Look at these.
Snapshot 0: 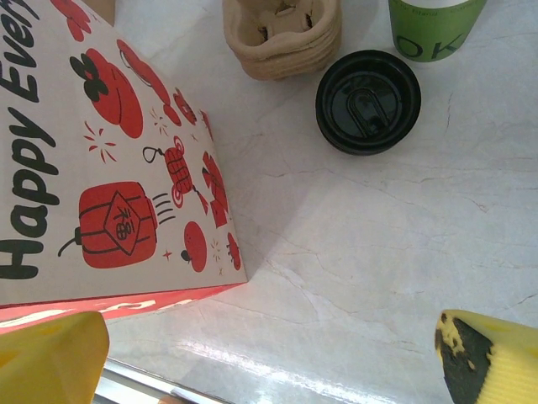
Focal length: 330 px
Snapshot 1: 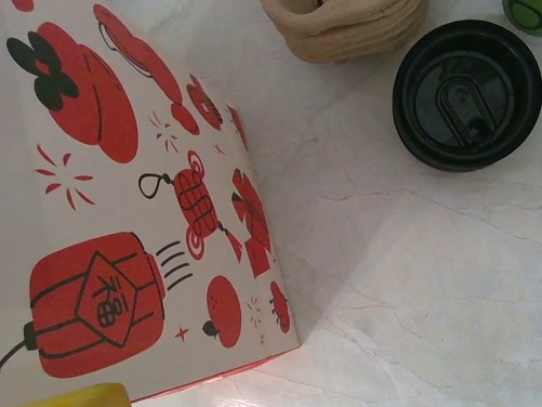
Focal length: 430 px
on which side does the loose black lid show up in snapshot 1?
right
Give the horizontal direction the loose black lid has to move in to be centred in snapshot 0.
left
